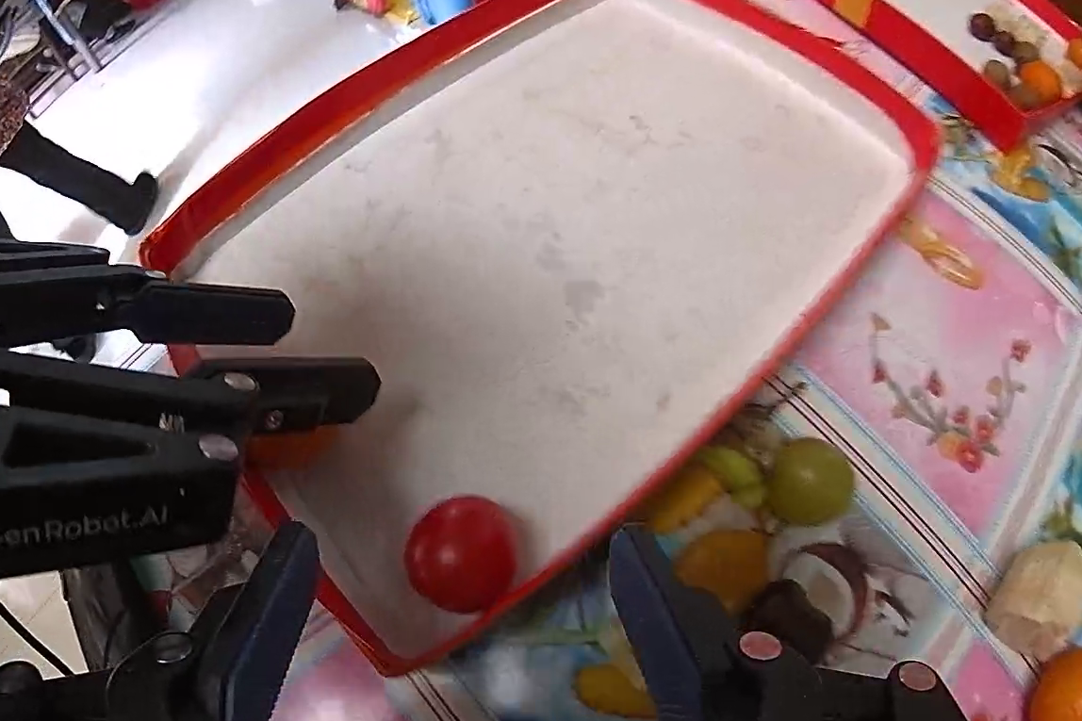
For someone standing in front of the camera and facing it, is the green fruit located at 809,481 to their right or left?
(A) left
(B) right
A
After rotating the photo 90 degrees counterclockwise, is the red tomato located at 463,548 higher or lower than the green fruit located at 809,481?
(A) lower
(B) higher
A
